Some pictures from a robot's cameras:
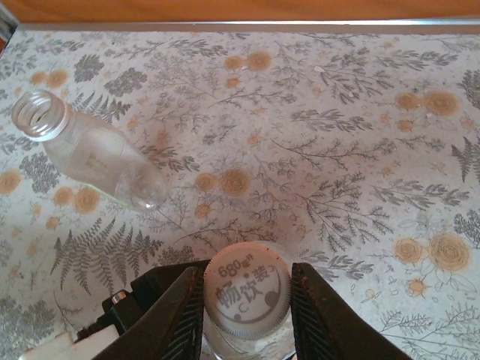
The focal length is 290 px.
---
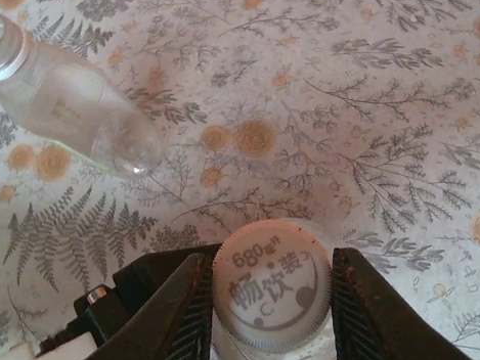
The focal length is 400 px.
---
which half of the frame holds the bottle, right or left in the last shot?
left

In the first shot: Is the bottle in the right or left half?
left

